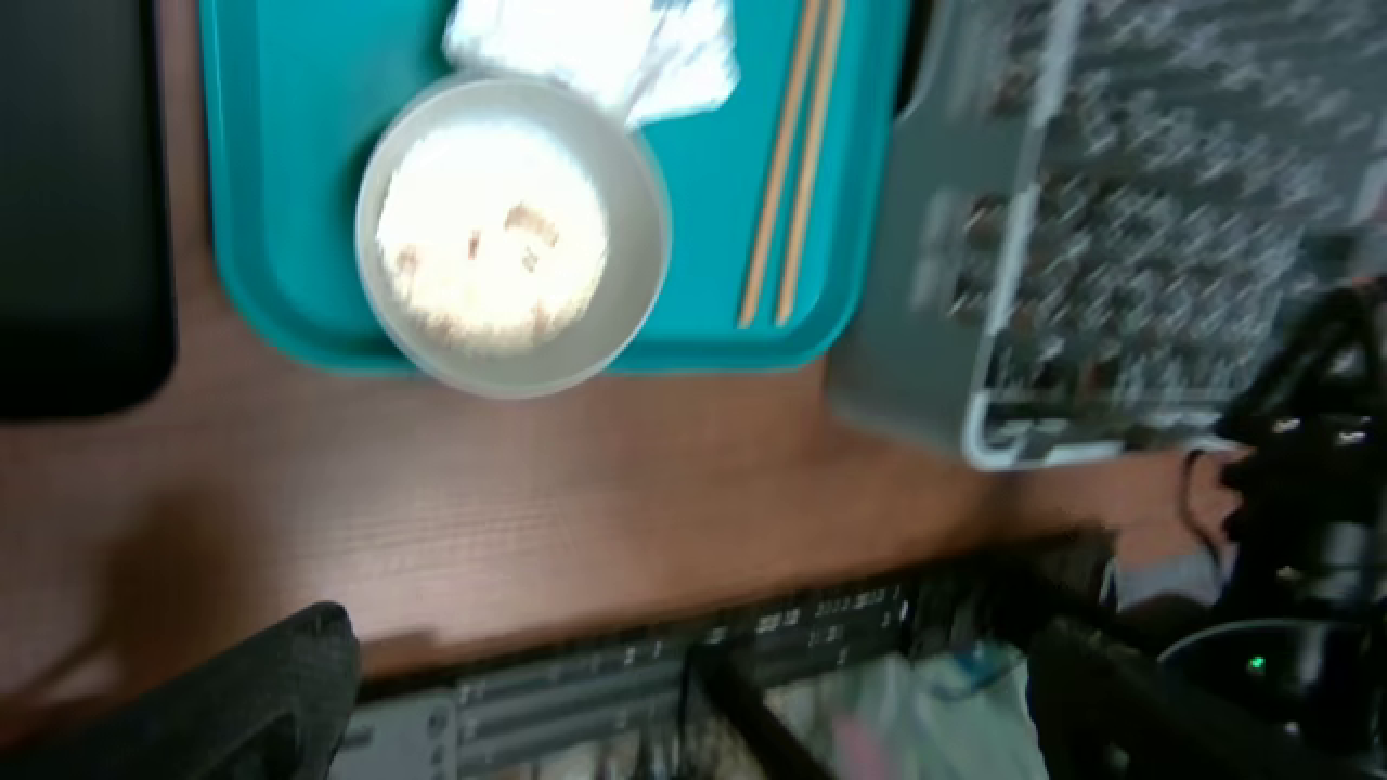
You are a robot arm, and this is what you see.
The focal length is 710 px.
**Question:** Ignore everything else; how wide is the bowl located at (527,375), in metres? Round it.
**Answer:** 0.12 metres

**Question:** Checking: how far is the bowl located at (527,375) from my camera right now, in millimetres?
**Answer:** 287 millimetres

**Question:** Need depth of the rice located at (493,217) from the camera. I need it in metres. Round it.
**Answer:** 0.29 metres

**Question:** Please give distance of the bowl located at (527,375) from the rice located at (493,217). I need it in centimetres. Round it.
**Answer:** 7 centimetres

